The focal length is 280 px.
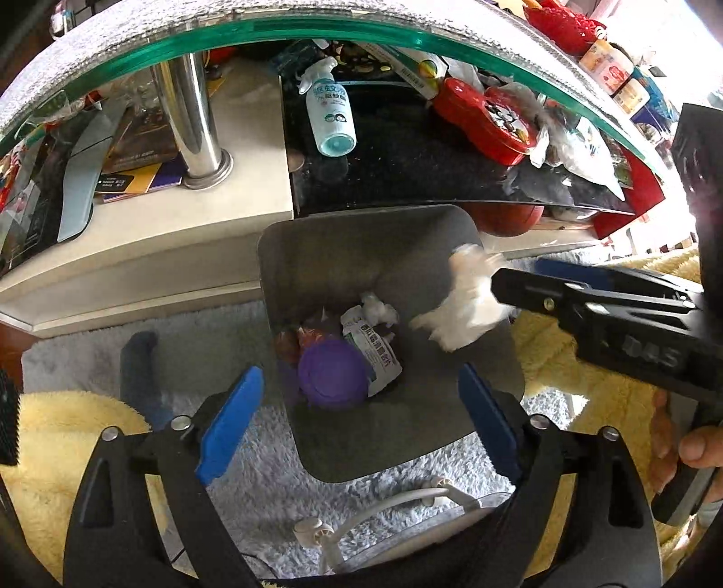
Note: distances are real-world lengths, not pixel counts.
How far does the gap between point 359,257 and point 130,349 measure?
1.287 ft

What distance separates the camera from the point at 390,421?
180 millimetres

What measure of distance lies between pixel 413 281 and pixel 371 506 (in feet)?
1.068

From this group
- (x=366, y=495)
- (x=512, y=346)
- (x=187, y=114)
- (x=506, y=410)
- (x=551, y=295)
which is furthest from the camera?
(x=366, y=495)

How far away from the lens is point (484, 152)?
0.314m

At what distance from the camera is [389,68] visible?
0.885 ft

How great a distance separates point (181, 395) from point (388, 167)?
41.0 cm

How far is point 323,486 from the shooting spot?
33.8cm

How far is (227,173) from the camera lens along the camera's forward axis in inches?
8.31

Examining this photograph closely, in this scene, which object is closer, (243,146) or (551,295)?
(551,295)

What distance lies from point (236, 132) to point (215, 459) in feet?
0.925

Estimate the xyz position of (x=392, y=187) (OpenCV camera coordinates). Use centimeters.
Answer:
(3.0, -10.2, 25.9)

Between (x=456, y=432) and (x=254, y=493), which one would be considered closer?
(x=456, y=432)

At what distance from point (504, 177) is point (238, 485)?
22.65 inches

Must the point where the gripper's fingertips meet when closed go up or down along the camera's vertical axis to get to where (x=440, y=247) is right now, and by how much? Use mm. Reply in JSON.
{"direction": "up", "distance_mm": 72}

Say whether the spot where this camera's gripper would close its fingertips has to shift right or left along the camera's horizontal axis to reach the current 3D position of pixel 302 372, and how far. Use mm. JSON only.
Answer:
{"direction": "left", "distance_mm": 39}

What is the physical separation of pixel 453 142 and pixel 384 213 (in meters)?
0.178

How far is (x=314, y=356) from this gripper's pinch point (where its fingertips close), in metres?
0.060

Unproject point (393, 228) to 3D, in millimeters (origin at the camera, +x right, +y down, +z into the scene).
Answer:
(25, -51, 224)

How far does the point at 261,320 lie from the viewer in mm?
392

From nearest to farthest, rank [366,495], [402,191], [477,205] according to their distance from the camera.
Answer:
1. [402,191]
2. [477,205]
3. [366,495]

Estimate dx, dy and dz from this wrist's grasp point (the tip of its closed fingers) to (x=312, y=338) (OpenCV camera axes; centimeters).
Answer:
(-3.4, -0.3, 5.4)

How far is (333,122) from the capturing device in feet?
0.727

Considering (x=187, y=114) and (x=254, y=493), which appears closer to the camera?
(x=187, y=114)

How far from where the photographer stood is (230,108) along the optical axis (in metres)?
0.238

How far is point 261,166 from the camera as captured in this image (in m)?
0.223

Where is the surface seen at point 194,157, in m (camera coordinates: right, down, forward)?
(-0.137, -0.109, 0.178)
